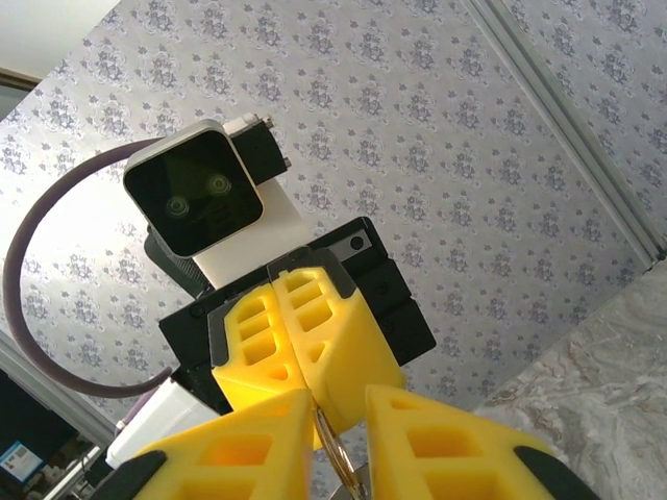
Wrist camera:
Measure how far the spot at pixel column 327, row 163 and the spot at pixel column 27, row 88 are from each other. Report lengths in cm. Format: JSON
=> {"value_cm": 248.3}
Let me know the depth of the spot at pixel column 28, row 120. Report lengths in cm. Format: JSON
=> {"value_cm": 66.9}
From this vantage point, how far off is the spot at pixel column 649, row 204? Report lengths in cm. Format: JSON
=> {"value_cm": 71.1}
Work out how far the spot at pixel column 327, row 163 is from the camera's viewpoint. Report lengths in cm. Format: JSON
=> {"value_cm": 71.6}
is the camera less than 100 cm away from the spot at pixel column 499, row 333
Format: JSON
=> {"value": true}
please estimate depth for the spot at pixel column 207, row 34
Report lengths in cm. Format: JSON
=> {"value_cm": 66.1}
